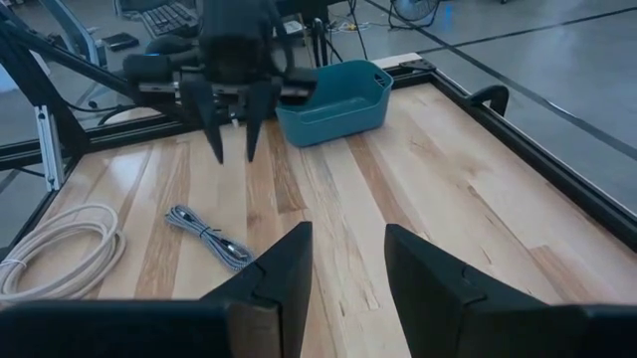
How much distance separates the camera from the teal bin at pixel <333, 99>?
a. 226 centimeters b. 64 centimeters c. 121 centimeters d. 34 centimeters
b. 64 centimeters
How much distance separates the camera from the point at <415, 296>?
a. 5 centimeters b. 8 centimeters
b. 8 centimeters
How much distance separates the camera from the point at <211, 65>?
a. 17 centimeters b. 9 centimeters c. 5 centimeters d. 30 centimeters
d. 30 centimeters
How much distance separates the camera from the point at <574, 124>?
a. 97 centimeters b. 207 centimeters
b. 207 centimeters
How much distance separates the camera from the point at <204, 216>?
a. 45 centimeters b. 74 centimeters c. 120 centimeters
a. 45 centimeters
How much distance separates the camera from the point at <149, 236>?
a. 21 centimeters b. 43 centimeters
b. 43 centimeters
What is the depth value of the point at <336, 100>?
a. 64 centimeters b. 30 centimeters c. 136 centimeters d. 14 centimeters
a. 64 centimeters
